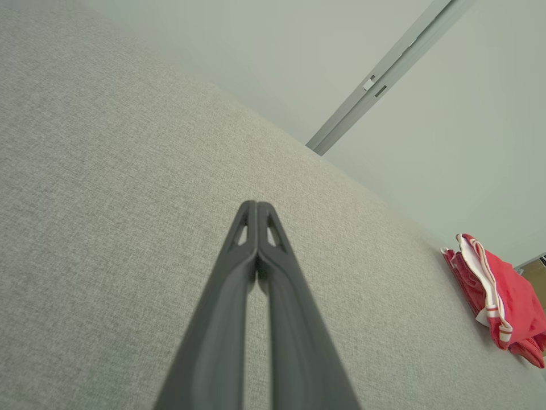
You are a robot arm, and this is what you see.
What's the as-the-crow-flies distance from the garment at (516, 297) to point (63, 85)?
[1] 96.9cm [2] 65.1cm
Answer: [2] 65.1cm
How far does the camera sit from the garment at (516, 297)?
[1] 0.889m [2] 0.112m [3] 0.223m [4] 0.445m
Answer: [4] 0.445m
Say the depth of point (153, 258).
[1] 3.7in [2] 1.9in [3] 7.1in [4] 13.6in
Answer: [3] 7.1in
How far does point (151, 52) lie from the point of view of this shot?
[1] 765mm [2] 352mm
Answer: [2] 352mm
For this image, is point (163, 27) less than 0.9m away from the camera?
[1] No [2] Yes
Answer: [2] Yes
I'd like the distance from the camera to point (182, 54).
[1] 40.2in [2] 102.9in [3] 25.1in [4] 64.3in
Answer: [3] 25.1in
